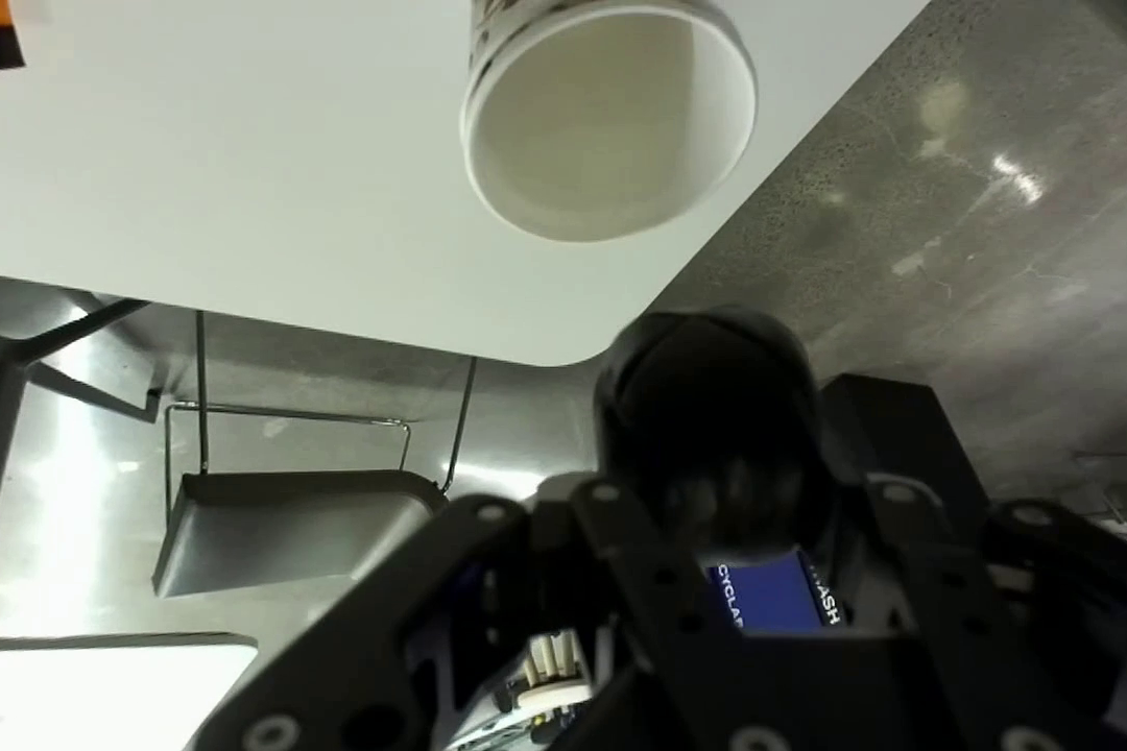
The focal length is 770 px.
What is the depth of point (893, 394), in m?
2.16
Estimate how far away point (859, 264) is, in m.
1.72
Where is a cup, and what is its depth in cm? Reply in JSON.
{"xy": [612, 92], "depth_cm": 23.0}
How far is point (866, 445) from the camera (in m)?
2.01
